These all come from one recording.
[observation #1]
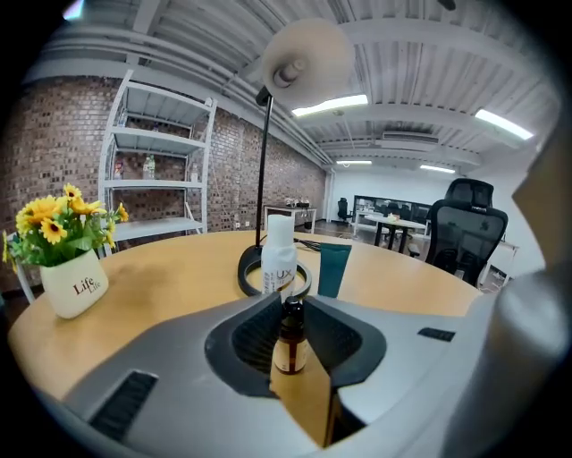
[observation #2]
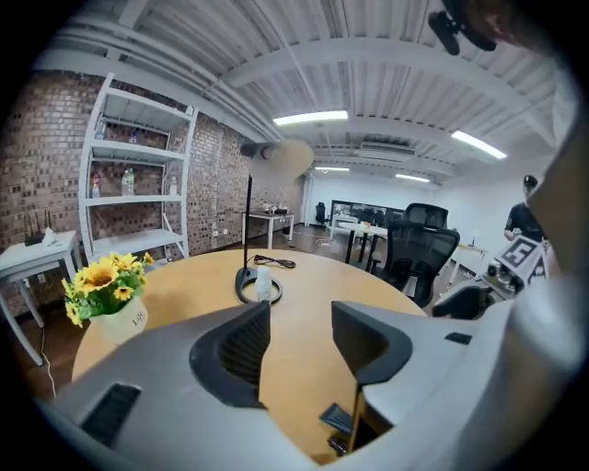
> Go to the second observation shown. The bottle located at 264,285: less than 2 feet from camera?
yes
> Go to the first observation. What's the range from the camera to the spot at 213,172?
6.2 feet
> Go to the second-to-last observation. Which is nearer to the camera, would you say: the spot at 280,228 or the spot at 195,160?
the spot at 280,228
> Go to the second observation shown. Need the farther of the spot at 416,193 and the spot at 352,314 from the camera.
the spot at 416,193
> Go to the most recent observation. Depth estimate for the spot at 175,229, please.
5.4 feet
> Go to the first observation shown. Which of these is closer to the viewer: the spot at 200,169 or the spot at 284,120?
the spot at 200,169
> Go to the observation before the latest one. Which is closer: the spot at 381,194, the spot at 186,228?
the spot at 186,228
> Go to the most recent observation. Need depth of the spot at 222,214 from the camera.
8.0 feet
